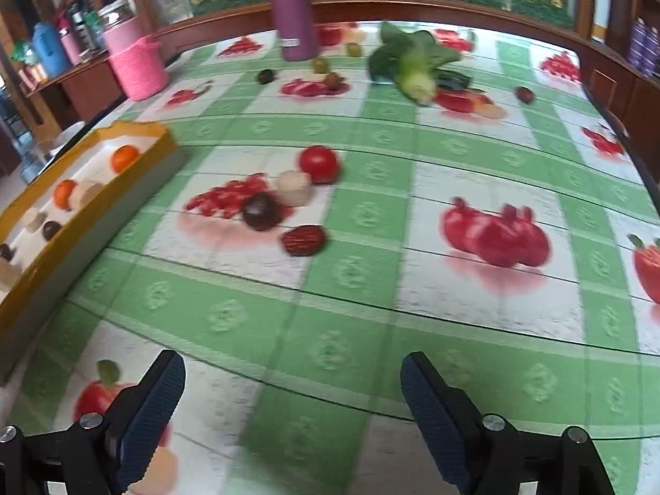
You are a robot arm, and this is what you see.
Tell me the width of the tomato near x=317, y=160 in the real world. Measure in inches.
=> 1.2 in
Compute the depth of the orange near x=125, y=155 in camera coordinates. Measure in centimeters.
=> 29.6 cm
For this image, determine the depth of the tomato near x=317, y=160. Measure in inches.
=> 9.1 in
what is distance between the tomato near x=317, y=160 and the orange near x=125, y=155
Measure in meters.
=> 0.205 m
